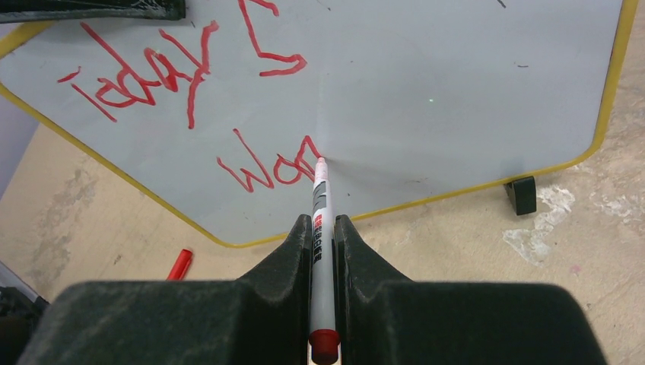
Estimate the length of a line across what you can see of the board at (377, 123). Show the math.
Physical span ≈ 32.8 cm
Opposite edges: (46, 123), (606, 123)
Span in the image = 606 - 46 = 560 px
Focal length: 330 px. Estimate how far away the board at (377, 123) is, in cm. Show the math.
Depth = focal length × physical span / span in the image = 330 × 32.8 / 560 = 19.3 cm
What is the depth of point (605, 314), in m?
0.204
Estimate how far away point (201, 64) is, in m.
0.165
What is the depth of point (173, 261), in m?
0.360
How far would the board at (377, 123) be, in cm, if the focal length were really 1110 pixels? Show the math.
Depth = focal length × physical span / span in the image = 1110 × 32.8 / 560 = 65.0 cm
